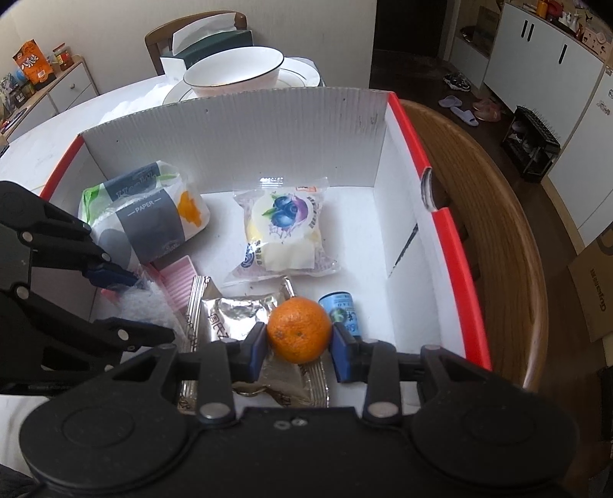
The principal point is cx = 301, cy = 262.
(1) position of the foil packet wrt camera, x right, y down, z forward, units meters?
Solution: (-0.053, 0.035, 0.173)
